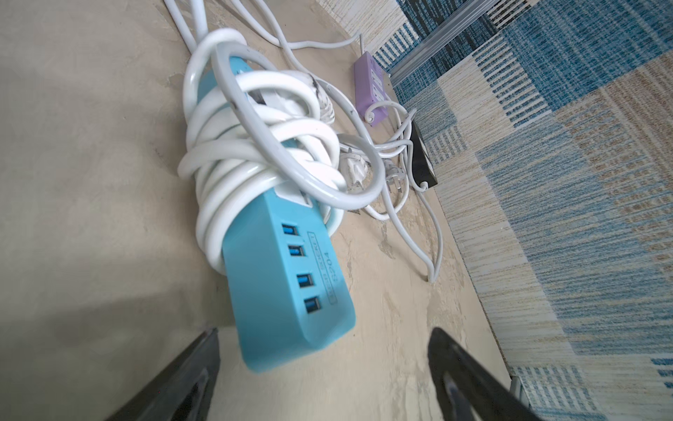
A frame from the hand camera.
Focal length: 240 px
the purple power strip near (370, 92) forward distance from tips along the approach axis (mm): 336
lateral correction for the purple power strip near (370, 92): right
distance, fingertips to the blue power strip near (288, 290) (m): 0.03
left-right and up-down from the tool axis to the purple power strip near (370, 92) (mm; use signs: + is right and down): [69, -68]
